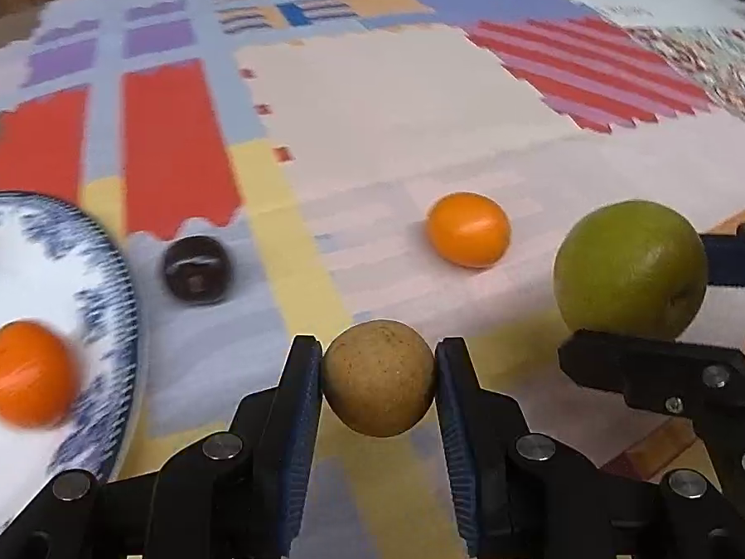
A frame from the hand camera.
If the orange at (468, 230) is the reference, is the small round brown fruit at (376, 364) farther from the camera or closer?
closer
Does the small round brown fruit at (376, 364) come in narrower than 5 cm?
Yes.
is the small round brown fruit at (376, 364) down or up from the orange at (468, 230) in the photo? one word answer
down
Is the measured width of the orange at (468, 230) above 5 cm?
No.
